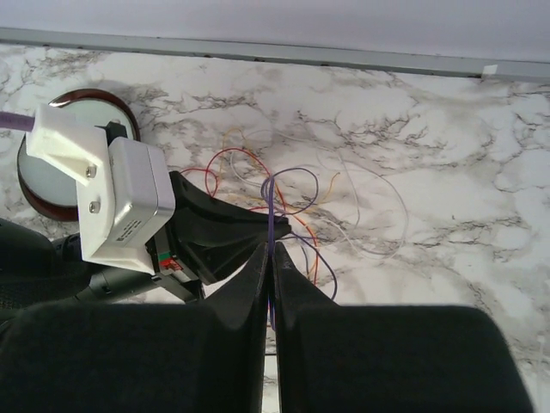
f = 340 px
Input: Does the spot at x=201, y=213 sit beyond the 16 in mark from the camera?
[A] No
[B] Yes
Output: [A]
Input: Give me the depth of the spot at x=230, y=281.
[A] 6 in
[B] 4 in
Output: [B]
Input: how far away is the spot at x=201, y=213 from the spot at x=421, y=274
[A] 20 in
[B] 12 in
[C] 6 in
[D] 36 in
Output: [B]
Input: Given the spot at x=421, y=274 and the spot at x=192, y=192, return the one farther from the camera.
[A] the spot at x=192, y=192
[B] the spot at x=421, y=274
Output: [B]
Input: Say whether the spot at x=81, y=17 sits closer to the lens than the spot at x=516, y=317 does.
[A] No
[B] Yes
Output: [A]
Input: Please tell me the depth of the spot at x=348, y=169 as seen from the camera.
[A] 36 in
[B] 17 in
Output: [B]
